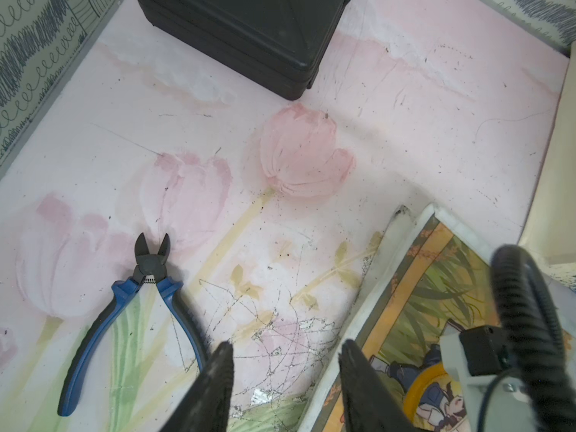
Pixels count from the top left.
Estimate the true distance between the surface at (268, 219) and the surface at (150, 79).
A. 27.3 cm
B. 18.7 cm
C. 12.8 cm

B

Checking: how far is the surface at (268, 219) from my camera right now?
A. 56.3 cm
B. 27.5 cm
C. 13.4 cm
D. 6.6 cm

B

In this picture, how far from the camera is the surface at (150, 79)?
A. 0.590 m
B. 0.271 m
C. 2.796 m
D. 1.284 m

B

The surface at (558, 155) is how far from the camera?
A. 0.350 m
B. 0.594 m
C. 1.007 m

A

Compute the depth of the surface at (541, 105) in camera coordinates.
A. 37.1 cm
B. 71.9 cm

A

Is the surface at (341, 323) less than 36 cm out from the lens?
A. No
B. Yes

B

